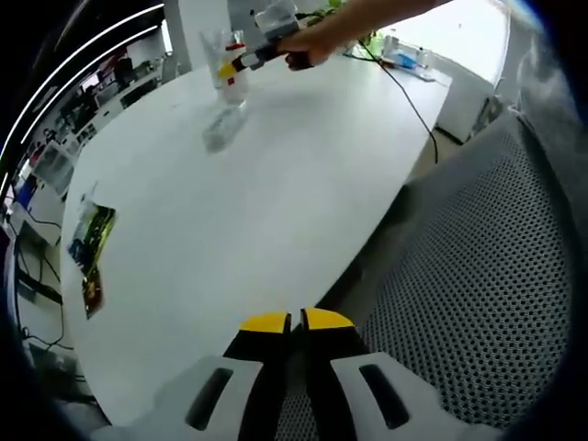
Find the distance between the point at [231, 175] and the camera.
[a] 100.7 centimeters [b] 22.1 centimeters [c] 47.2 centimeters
[b]
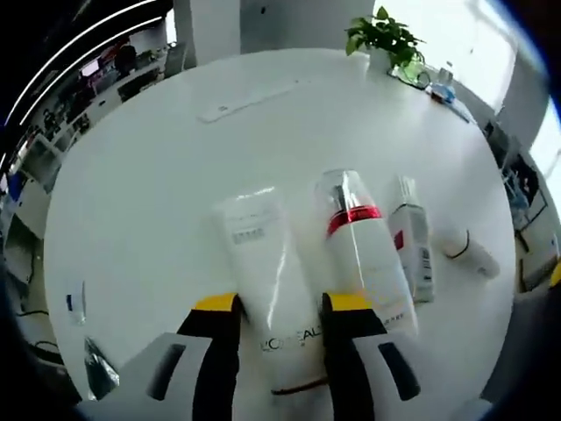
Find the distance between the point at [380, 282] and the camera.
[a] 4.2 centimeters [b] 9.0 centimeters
[b]
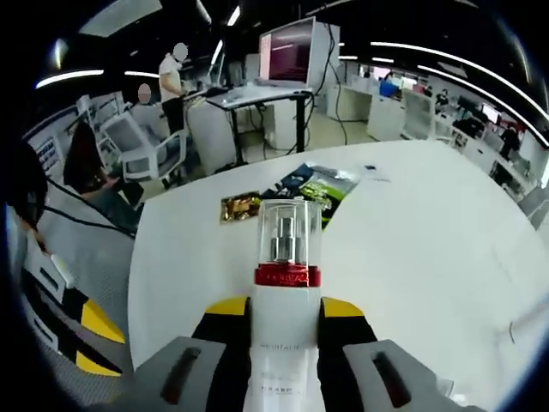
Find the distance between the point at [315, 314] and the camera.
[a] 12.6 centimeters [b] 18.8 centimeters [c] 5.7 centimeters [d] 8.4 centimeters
[d]
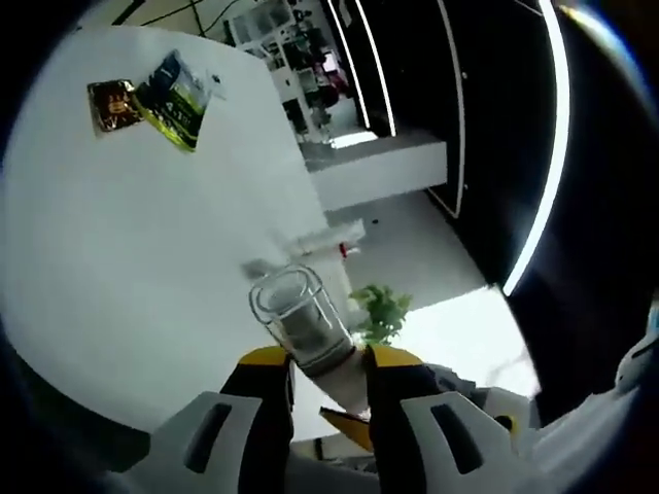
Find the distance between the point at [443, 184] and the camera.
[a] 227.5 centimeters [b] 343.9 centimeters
[b]
